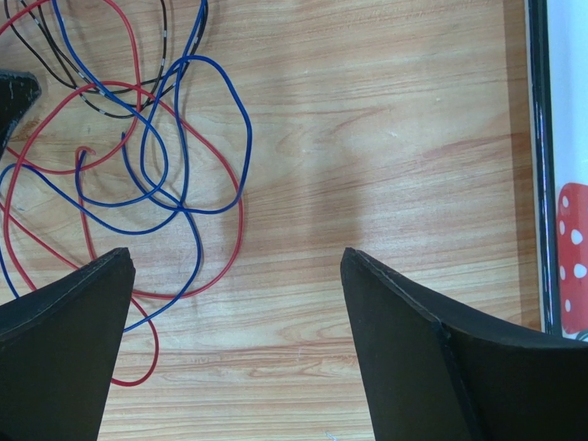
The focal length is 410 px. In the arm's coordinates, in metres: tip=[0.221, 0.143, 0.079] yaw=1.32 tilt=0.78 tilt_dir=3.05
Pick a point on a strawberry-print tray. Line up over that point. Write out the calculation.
Strawberry-print tray: pixel (587, 29)
Spot straight below the gripper: (257, 232)
Error right in the picture ≈ 0.141 m
Error up in the picture ≈ 0.091 m
Picture right, in the arm's axes = (cos(yaw), sin(yaw)) = (cos(1.32), sin(1.32)) = (0.248, 0.969)
Picture up, in the arm's axes = (-sin(yaw), cos(yaw)) = (-0.969, 0.248)
Move = error right * picture right + error up * picture up = 0.141 * (0.248, 0.969) + 0.091 * (-0.969, 0.248) = (-0.053, 0.159) m
Target = tip + move = (0.221, 0.143) + (-0.053, 0.159) = (0.168, 0.302) m
Length of the move = sqrt((-0.053)^2 + 0.159^2) = 0.168 m
Lined up to begin with (within 0.02 m)? 0.168 >= 0.02, so no
